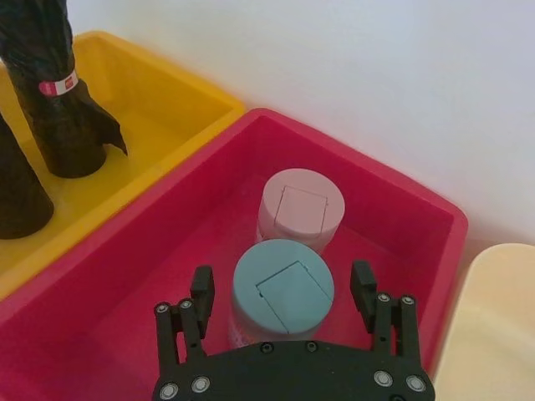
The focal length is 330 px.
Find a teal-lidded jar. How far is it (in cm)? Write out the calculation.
Position in the image: (282, 284)
Endpoints: (232, 293), (333, 293)
Apparent size = 333 − 232 = 101 px
Real size ≈ 4.8 cm
Distance = focal length × real size ÷ apparent size = 330 × 4.8 ÷ 101 = 15.7 cm
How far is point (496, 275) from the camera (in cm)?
22.1
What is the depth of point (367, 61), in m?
0.211
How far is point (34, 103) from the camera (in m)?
0.219
